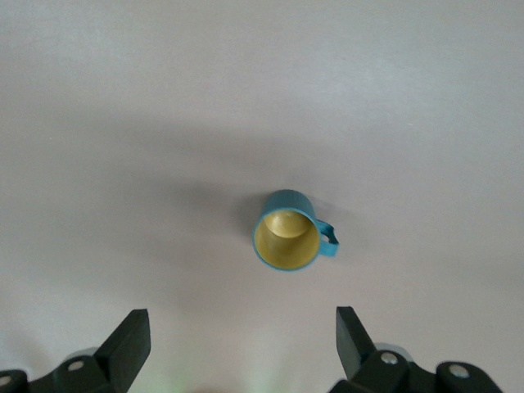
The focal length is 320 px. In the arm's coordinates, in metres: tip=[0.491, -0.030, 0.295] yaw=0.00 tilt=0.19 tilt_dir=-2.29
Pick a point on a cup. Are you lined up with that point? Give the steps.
Cup: pixel (288, 241)
Spot straight below the gripper: (280, 186)
Gap right in the image: about 0.012 m
Gap up in the image: about -0.076 m
Image right, in the arm's axes = (cos(yaw), sin(yaw)) = (cos(0.00), sin(0.00)) = (1.000, 0.000)
Image up, in the arm's axes = (-sin(yaw), cos(yaw)) = (0.000, 1.000)
Move = gap right * image right + gap up * image up = 0.012 * (1.000, 0.000) + (-0.076) * (0.000, 1.000) = (0.012, -0.076) m
Target = tip + move = (0.491, -0.030) + (0.012, -0.076) = (0.503, -0.106) m
Length of the move = sqrt(0.012^2 + (-0.076)^2) = 0.077 m
Lined up (within 0.02 m)? 0.077 >= 0.02, so no
